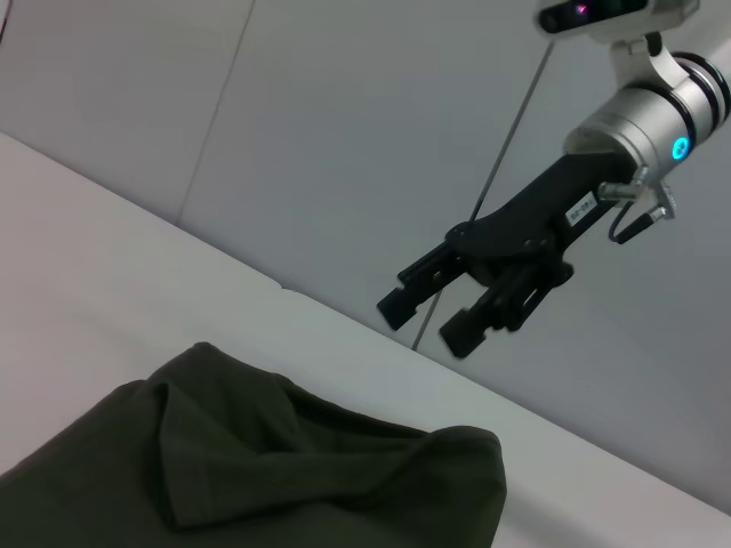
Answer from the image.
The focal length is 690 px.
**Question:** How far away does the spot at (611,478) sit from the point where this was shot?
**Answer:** 27 inches

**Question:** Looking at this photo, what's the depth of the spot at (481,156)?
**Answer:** 32 inches

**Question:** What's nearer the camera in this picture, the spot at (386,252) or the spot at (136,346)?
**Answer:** the spot at (136,346)

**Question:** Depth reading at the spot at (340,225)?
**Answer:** 34 inches

